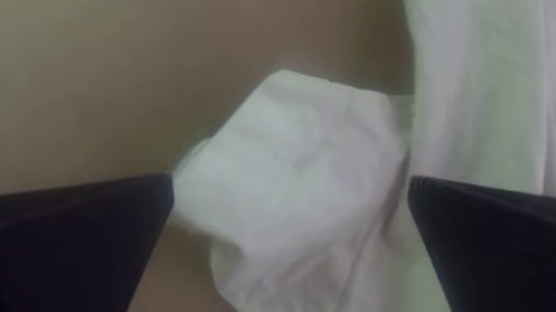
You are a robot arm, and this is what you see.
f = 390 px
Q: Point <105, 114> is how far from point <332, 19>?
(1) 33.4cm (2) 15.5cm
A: 2
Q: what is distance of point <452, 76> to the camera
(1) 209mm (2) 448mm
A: 1
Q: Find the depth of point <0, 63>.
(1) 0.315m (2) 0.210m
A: 2
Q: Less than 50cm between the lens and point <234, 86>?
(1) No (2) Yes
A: 2
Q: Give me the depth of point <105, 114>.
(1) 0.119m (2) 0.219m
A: 2
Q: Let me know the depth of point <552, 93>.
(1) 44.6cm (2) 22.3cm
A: 2
